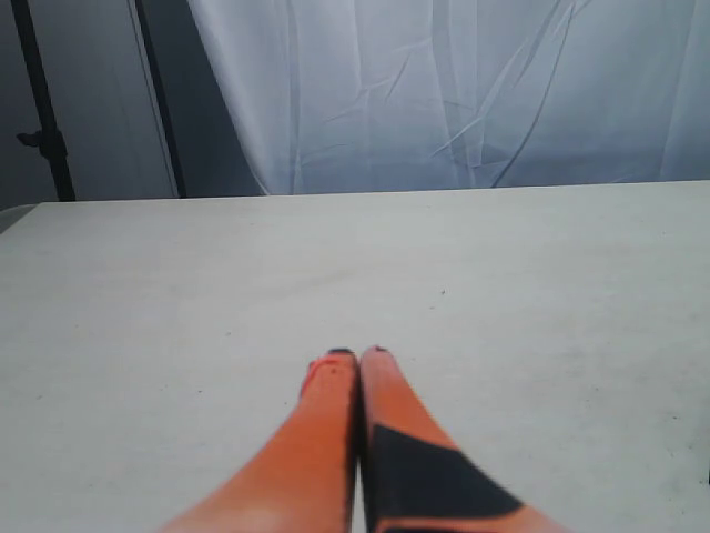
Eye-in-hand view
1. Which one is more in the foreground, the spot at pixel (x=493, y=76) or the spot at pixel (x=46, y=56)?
The spot at pixel (x=493, y=76)
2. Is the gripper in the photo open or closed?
The gripper appears to be closed, as its fingers are together.
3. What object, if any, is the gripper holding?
No object is visibly held.
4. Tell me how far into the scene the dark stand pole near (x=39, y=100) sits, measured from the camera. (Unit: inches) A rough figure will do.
28 inches
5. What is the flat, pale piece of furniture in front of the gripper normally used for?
A table is normally used for placing objects on or working at.
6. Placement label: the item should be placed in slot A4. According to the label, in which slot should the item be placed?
The item should be placed in slot A4.
